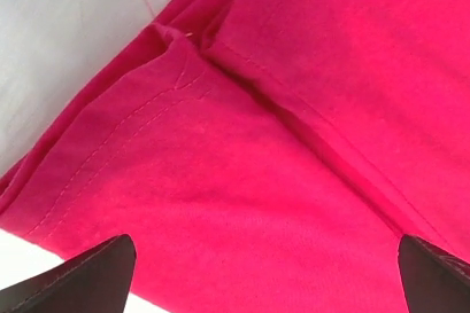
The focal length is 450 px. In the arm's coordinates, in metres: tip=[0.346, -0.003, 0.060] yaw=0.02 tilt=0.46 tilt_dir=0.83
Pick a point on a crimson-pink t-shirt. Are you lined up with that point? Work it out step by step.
Crimson-pink t-shirt: pixel (354, 83)
Where the gripper would land: (222, 174)
Gap right in the picture ≈ 0.055 m
Gap up in the picture ≈ 0.036 m
Picture right, in the arm's axes = (cos(yaw), sin(yaw)) = (cos(0.02), sin(0.02)) = (1.000, 0.020)
Picture up, in the arm's axes = (-sin(yaw), cos(yaw)) = (-0.020, 1.000)
Move = gap right · picture right + gap up · picture up = 0.055 · (1.000, 0.020) + 0.036 · (-0.020, 1.000) = (0.054, 0.037) m
Target = tip + move = (0.346, -0.003) + (0.054, 0.037) = (0.400, 0.034) m
Distance to move = √(0.054² + 0.037²) = 0.065 m
Lined up (within 0.02 m)? 0.065 ≥ 0.02, so no
